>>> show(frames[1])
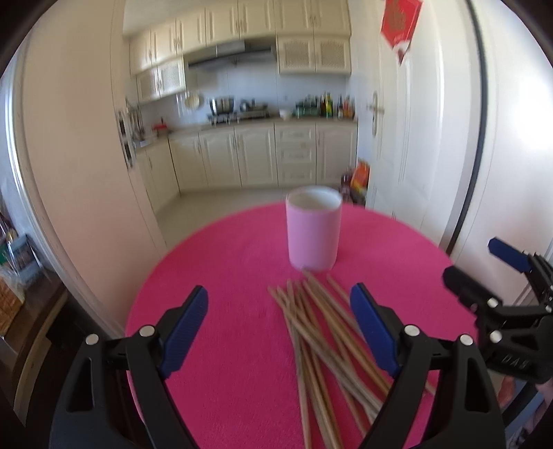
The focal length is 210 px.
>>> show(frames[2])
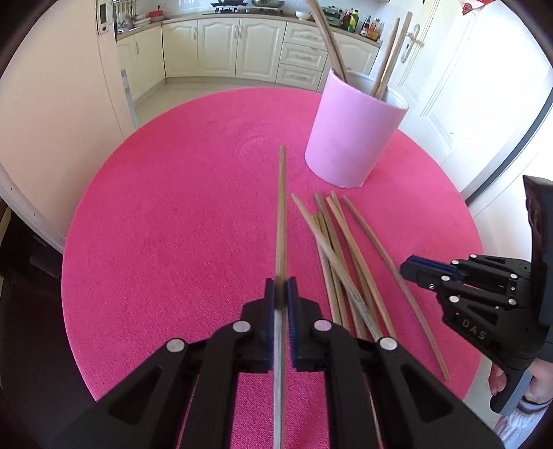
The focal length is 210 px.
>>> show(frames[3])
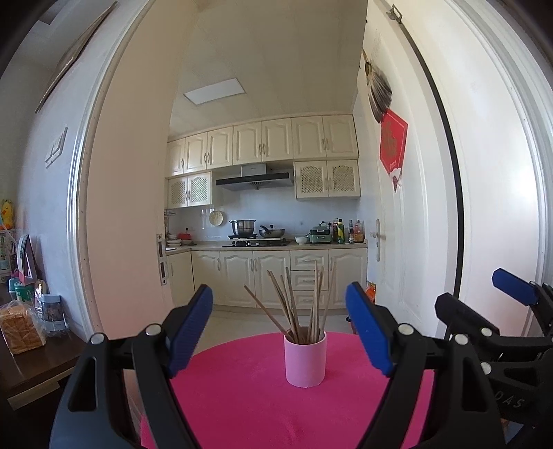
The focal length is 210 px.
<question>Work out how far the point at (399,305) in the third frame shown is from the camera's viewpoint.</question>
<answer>Seen from the camera, the point at (399,305) in the third frame shown lies at a depth of 765 millimetres.</answer>
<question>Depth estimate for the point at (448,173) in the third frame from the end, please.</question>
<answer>Measured from the camera, the point at (448,173) in the third frame from the end is 421 millimetres away.</answer>
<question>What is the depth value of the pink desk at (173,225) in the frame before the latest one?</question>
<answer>The depth of the pink desk at (173,225) in the frame before the latest one is 172 millimetres.</answer>
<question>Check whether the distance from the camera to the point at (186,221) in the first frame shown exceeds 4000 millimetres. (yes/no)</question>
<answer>no</answer>
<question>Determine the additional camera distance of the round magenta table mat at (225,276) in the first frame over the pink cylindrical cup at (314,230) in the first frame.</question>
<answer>The offset in depth of the round magenta table mat at (225,276) in the first frame relative to the pink cylindrical cup at (314,230) in the first frame is 42 millimetres.</answer>
